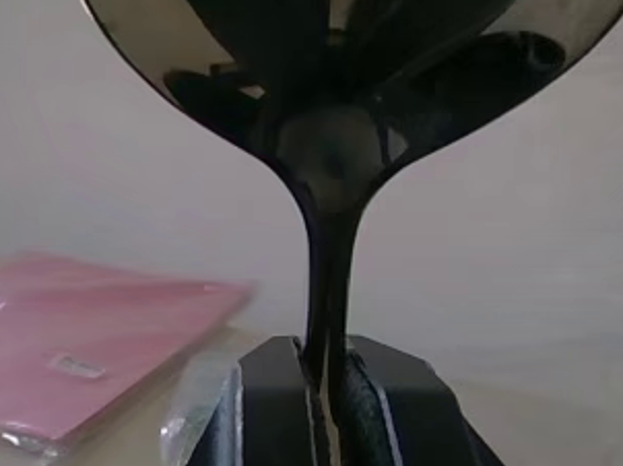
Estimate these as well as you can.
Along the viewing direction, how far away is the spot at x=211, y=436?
It's 7.9 centimetres away.
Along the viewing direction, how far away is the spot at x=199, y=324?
It's 72.3 centimetres away.
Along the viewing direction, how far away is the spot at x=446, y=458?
It's 7.0 centimetres away.
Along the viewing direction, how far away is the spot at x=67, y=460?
It's 53.7 centimetres away.
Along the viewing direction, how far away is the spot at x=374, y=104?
It's 10.0 centimetres away.
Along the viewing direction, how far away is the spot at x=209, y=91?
It's 9.9 centimetres away.
